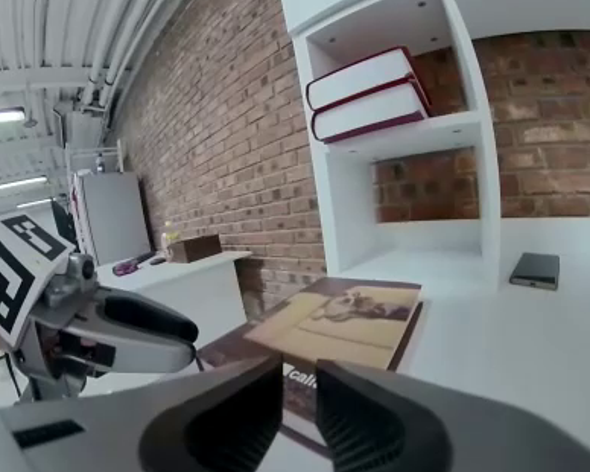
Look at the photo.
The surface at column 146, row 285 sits 69.5 cm from the camera.
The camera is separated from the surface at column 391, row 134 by 32.3 cm.
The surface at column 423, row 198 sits 57.4 cm from the camera.
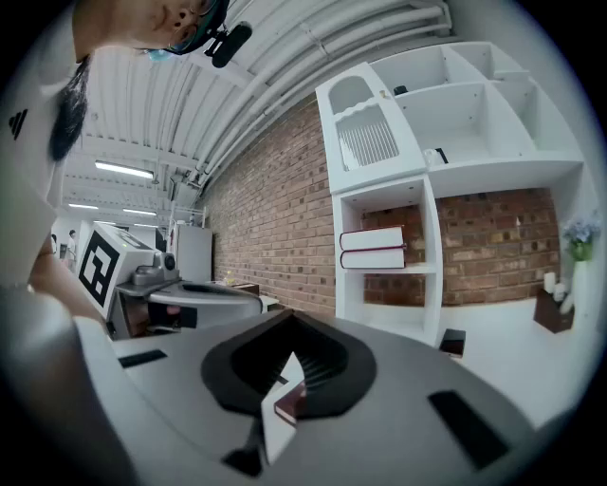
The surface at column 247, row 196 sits 147.7 cm from the camera.
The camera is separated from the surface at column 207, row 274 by 184.7 cm.
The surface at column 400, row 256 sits 30.1 cm from the camera.
